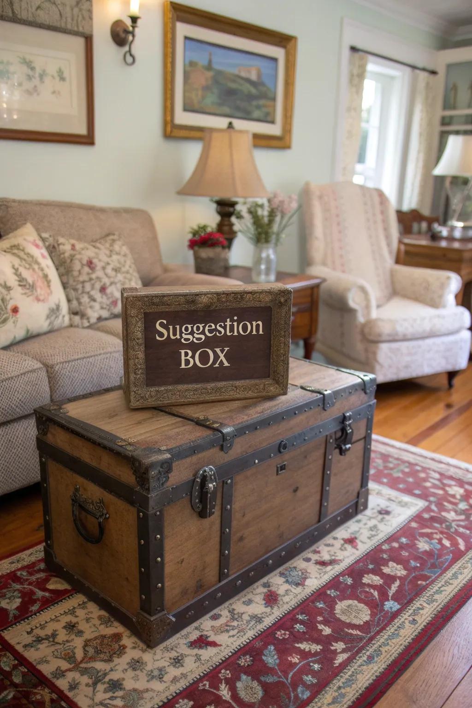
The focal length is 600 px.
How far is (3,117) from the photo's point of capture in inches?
93.0

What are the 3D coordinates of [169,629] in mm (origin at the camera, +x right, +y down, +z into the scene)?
(-154, 636, 1376)

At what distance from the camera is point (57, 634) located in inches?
54.8

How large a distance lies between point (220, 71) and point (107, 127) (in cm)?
75

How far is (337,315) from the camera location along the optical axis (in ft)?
10.3

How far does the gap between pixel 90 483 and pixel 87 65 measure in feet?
6.38

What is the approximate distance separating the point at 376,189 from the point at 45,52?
7.02 ft

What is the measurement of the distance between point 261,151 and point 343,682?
2.86 m

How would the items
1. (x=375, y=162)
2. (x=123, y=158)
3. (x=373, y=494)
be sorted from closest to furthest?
(x=373, y=494) < (x=123, y=158) < (x=375, y=162)

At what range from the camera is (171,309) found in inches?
57.9

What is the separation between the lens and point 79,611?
147cm

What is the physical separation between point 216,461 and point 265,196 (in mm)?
1744

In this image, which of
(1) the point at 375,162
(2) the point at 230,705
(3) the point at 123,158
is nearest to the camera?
(2) the point at 230,705

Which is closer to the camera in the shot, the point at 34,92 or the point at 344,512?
the point at 344,512

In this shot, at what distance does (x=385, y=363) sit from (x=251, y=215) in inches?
39.8

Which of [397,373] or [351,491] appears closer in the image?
[351,491]

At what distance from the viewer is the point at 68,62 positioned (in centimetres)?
251

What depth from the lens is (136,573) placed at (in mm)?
1343

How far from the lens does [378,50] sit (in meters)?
4.02

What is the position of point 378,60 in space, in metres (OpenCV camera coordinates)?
(0.97, -2.00, 4.07)

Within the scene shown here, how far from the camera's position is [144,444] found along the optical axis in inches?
52.0

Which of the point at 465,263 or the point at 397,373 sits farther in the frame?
the point at 465,263

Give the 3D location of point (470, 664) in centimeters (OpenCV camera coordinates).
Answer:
(54, 71, 137)
